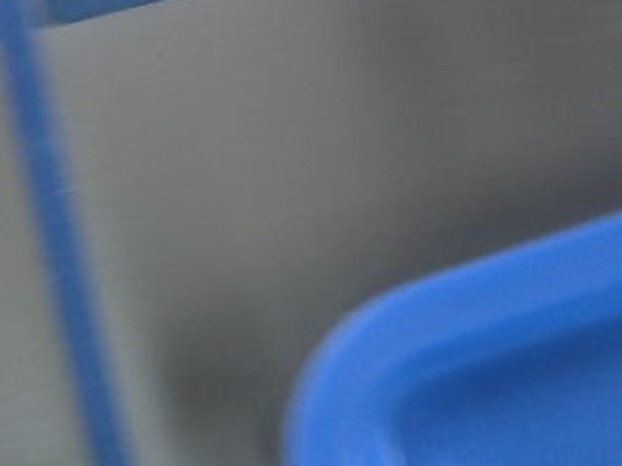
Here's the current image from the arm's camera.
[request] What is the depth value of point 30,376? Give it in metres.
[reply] 0.228
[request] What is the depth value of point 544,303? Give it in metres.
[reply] 0.227
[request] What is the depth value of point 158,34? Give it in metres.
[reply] 0.236
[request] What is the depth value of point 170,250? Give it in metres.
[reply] 0.232
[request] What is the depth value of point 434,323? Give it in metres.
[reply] 0.217
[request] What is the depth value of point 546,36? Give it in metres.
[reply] 0.241
